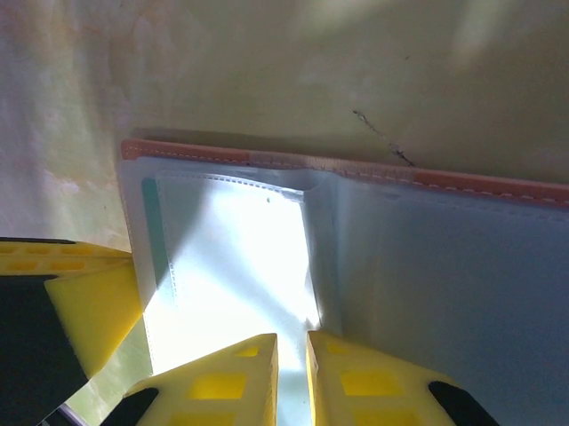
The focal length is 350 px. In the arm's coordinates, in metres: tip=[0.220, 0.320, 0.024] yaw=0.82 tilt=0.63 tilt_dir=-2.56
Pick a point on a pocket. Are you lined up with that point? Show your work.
Pocket: at (240, 256)
Spot straight below the gripper: (301, 341)
Offset right in the image ≈ -0.018 m
Offset up in the image ≈ 0.023 m
Image right, in the arm's axes = (cos(yaw), sin(yaw)) = (cos(0.82), sin(0.82)) = (0.682, 0.731)
Image up, in the arm's axes = (-sin(yaw), cos(yaw)) = (-0.731, 0.682)
Move = offset right * image right + offset up * image up = -0.018 * (0.682, 0.731) + 0.023 * (-0.731, 0.682) = (-0.029, 0.003) m
Goal = tip + move = (0.220, 0.320) + (-0.029, 0.003) = (0.191, 0.323) m
Length of the move = sqrt((-0.029)^2 + 0.003^2) = 0.029 m
Lined up (within 0.02 m)? 0.029 >= 0.02, so no
